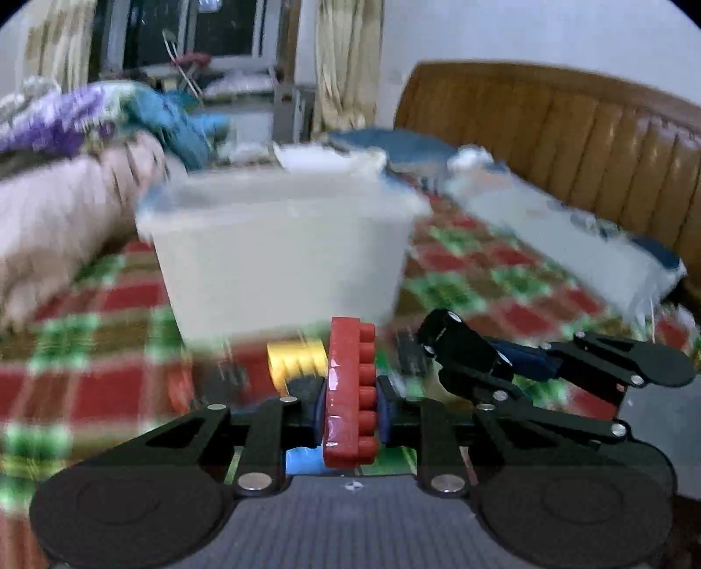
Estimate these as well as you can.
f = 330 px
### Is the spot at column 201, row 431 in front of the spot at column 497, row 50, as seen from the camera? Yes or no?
Yes

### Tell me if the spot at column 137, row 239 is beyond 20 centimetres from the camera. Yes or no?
Yes

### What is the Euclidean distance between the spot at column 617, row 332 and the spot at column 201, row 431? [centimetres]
54.1 centimetres

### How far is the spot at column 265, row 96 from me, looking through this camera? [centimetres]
176.8 centimetres

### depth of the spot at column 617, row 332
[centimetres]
37.7 centimetres

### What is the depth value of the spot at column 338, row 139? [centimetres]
129.7 centimetres

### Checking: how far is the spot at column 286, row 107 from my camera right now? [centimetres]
178.2 centimetres

